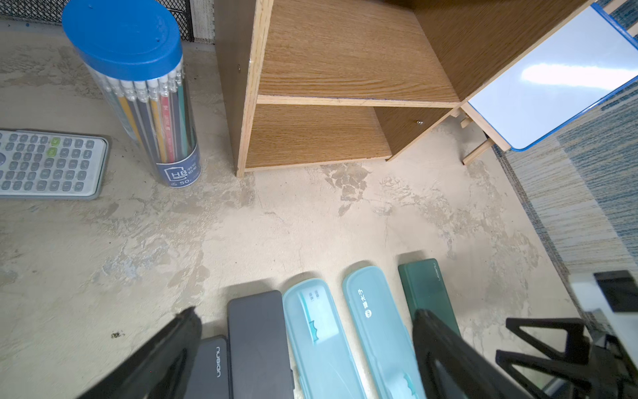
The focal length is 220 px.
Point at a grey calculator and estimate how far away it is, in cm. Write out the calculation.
Position in the image: (52, 165)
Opposite edges: (52, 199), (54, 133)
Size in the image = sqrt((54 - 52)**2 + (199 - 133)**2) = 66 px
Actual size ~ 8.3 cm
Depth = focal length * actual size / size in the image = 220 * 8.3 / 66 = 27.7 cm
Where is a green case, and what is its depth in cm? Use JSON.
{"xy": [422, 277], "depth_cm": 37.5}
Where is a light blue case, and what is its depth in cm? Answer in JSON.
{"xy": [386, 342], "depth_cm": 32.5}
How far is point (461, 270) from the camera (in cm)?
44.1
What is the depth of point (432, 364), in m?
0.085
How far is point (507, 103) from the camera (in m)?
0.472
